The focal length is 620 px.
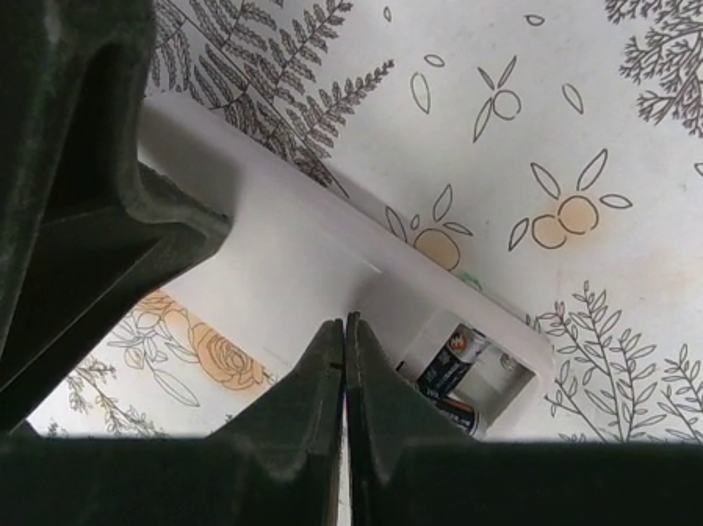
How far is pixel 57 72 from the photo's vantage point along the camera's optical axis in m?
0.051

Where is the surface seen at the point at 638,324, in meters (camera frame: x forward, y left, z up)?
(0.151, -0.071, -0.015)

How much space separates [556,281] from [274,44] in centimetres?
9.5

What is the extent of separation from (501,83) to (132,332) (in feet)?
0.497

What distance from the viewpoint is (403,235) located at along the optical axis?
166mm

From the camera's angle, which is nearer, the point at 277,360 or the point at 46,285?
the point at 46,285

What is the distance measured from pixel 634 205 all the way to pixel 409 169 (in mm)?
55

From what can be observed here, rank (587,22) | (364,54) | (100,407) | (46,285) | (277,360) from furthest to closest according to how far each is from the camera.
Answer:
1. (100,407)
2. (277,360)
3. (364,54)
4. (587,22)
5. (46,285)

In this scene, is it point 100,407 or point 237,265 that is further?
point 100,407

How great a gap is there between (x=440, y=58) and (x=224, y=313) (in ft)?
0.296

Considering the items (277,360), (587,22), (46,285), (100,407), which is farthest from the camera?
(100,407)

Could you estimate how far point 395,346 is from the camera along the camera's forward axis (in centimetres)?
15.9

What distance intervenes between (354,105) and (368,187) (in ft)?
0.071

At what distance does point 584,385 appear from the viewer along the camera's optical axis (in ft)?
0.533

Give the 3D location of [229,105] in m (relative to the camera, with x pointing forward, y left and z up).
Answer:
(0.171, 0.034, 0.044)

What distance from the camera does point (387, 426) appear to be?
83 millimetres

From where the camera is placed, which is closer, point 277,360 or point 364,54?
point 364,54

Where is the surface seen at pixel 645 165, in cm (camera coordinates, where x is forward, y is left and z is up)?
(13.8, -6.6, 2.2)

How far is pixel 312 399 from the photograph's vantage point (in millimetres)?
94

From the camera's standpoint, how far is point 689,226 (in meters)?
0.139

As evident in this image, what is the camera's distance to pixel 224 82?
0.169 meters

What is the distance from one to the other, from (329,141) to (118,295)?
66 mm

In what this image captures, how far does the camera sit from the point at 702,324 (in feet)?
0.478
